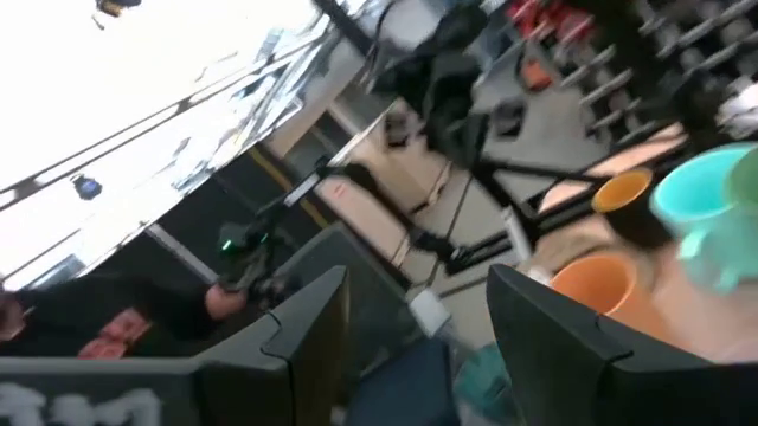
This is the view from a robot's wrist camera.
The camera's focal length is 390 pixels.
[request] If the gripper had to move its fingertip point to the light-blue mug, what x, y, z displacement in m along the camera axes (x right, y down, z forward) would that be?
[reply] (0.252, -0.009, 0.190)
